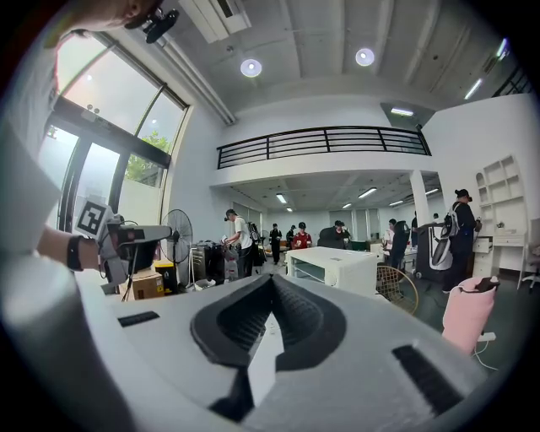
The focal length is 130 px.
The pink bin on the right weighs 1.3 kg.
How much distance separates the camera from point (294, 166) (feet)? Tell me briefly.

The camera is 9.1 feet from point (294, 166).

Estimate the real-world distance between point (152, 207) and the point at (337, 267). Report lengths in feet. Tell me briefly.

That's roughly 11.1 feet.

Depth order question: does point (152, 207) come after the point at (337, 267) going away from the camera?

yes

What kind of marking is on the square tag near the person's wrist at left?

Black and white fiducial-style pattern

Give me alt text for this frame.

Fisheye view from a gripper of several people working in a bright, high-ceilinged room with a railed upper level.

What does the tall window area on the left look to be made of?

It looks like glass panes set in dark frames.

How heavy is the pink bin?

1.3 kg

What is the distance between the camera and point (173, 280) (feet)? Tell me briefly.

It's about 5.8 feet away.

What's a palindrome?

It's a word or phrase that reads the same forwards and backwards, like "level".

